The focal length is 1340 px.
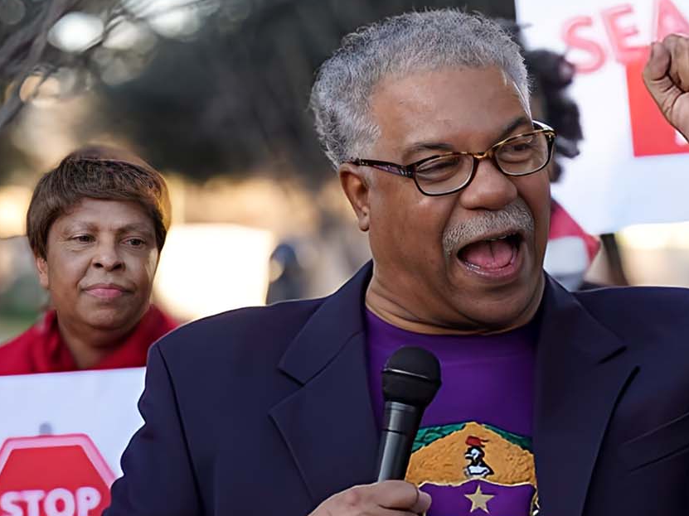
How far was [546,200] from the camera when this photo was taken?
222cm

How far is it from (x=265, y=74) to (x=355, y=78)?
0.96m

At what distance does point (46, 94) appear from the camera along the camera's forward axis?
11.0 ft

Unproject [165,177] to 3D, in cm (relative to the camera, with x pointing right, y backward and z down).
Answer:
(-43, -328, -19)

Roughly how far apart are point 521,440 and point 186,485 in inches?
21.6

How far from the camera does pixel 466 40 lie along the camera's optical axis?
2301 mm

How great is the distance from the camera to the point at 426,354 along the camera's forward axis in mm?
2010

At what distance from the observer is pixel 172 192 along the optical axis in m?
3.28

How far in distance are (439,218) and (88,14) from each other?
4.97ft

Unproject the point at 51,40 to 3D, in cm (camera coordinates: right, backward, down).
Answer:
(-72, -339, -53)

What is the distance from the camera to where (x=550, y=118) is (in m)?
3.28

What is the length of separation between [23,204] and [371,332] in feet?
4.18

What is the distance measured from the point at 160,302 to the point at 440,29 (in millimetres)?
1223

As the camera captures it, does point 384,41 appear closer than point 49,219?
Yes

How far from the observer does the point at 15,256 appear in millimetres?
3305

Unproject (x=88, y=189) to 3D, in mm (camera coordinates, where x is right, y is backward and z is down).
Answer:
(-593, -3182, -159)

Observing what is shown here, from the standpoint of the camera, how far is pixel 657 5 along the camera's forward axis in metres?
3.28

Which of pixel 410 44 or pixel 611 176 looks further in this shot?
pixel 611 176

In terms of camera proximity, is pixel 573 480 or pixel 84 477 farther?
pixel 84 477

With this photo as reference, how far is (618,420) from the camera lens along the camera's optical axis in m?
2.14

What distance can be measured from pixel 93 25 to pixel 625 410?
1825 mm
